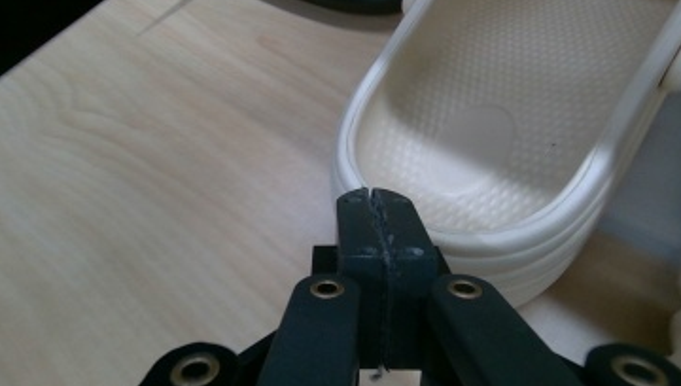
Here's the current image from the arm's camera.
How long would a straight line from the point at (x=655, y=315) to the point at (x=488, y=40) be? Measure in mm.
About 131 millimeters, straight-line.
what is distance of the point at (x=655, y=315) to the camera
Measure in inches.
It's roughly 5.4 inches from the lens.
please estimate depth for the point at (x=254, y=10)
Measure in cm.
Roughly 28.0 centimeters from the viewpoint.
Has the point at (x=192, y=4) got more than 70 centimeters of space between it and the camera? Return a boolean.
false
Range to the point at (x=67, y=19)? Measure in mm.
Depth: 333 millimeters.
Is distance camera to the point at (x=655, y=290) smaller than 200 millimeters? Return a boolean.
true
